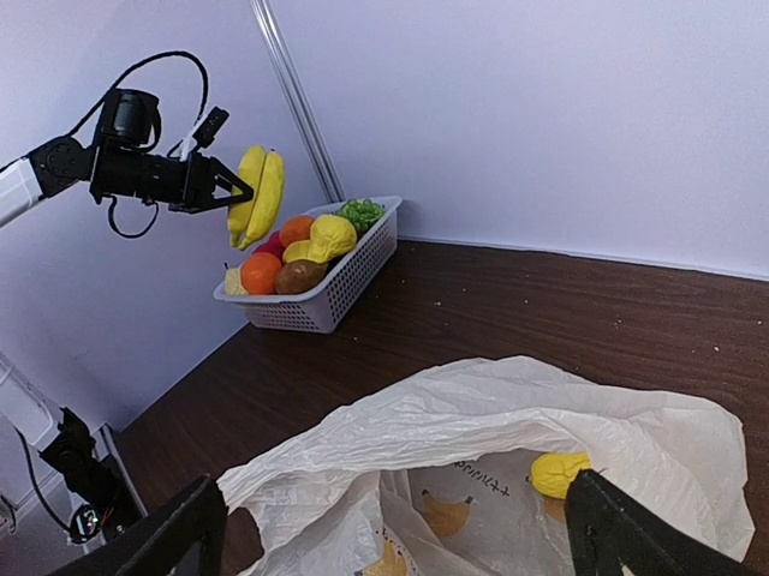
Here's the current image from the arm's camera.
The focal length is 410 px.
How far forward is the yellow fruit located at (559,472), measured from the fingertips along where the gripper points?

154 millimeters.

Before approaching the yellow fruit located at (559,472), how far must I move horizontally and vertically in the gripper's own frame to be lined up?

Right: 143 millimeters / down: 183 millimeters.

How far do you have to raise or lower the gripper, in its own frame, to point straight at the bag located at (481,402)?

Down: 89 millimeters.

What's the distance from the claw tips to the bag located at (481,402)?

180 millimeters.

